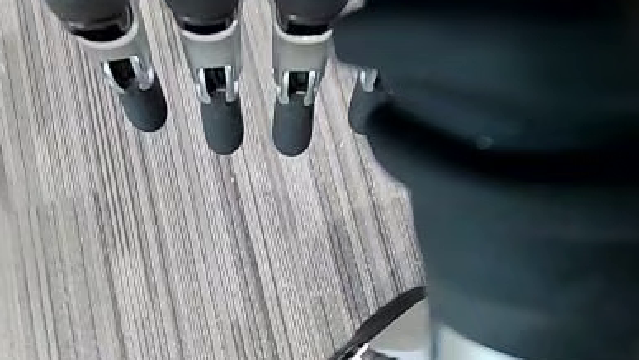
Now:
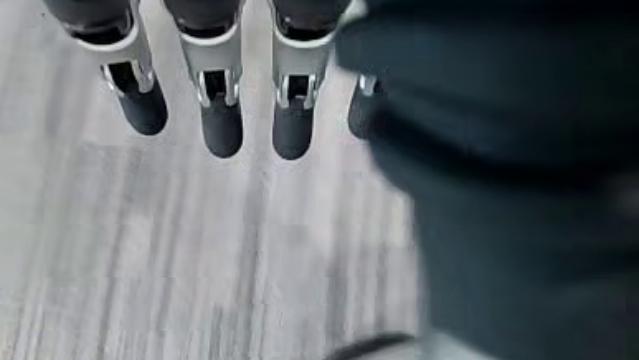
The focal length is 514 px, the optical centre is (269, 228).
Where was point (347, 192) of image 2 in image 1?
[321, 165]
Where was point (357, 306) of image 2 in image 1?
[368, 274]
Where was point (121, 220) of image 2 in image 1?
[107, 267]
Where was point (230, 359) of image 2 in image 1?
out of view
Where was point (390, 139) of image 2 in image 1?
on the gripper
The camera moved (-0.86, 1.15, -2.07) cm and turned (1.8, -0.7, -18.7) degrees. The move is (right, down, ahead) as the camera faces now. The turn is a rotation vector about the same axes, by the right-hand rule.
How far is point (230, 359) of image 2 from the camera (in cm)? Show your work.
In image 1: out of view, so can't triangulate
Estimated depth: about 53.6 cm
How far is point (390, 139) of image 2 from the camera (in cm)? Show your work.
In image 1: it moves with the camera, so can't triangulate
Estimated depth: about 8.6 cm
